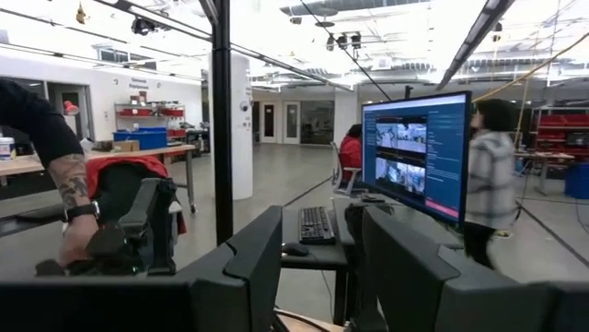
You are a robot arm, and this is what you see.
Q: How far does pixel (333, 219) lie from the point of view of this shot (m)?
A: 1.44
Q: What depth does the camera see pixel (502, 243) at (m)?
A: 3.43
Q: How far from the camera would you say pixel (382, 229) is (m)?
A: 0.08
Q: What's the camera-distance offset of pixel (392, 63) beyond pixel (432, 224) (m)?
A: 4.12
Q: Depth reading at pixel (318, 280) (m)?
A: 2.60
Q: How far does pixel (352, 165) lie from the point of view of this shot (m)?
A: 3.51
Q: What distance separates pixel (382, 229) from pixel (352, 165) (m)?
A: 3.49
